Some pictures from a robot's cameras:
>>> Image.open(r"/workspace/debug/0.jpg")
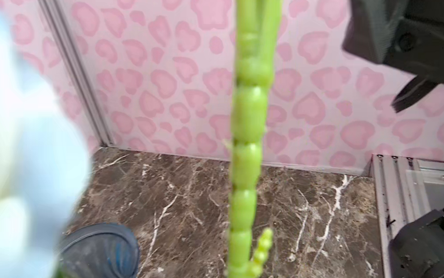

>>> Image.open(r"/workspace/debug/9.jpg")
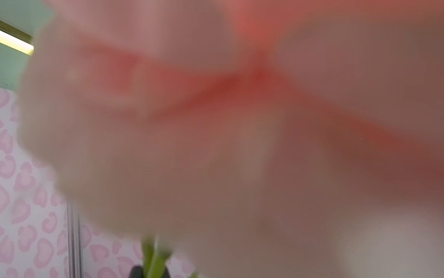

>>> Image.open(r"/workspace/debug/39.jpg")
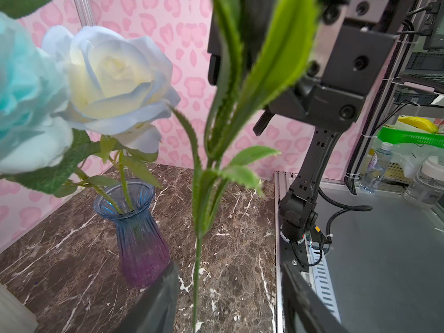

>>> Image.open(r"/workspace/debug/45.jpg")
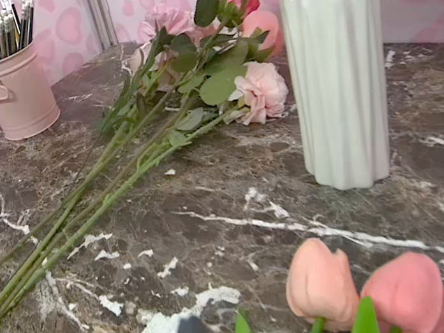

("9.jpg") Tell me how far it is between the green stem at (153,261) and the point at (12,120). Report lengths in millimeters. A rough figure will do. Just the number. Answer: 758
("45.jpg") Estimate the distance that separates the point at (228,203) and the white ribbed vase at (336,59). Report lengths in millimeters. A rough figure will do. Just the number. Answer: 139
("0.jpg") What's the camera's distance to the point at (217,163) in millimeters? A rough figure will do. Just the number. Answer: 735
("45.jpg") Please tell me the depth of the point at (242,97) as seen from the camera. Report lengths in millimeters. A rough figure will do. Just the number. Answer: 466
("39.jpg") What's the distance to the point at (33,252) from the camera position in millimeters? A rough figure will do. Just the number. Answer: 511
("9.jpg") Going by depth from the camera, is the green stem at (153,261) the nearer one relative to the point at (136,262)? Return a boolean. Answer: True
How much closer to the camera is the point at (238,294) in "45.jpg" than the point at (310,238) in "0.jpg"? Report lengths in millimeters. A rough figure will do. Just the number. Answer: 213
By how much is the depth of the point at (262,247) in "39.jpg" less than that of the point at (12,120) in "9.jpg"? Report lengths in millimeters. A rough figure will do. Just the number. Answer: 96
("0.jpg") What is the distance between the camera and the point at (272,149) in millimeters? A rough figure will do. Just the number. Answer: 763
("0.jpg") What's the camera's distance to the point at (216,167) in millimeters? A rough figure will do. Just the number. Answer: 723
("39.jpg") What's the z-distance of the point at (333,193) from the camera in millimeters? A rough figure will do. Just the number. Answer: 689
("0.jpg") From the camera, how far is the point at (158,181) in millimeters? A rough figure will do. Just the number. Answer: 712
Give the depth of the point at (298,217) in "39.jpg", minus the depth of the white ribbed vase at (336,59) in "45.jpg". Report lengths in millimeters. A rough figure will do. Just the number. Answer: 121
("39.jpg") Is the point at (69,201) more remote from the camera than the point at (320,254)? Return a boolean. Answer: True
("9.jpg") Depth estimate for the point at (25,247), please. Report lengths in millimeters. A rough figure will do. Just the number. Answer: 622
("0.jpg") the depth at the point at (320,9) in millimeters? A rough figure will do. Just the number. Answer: 559
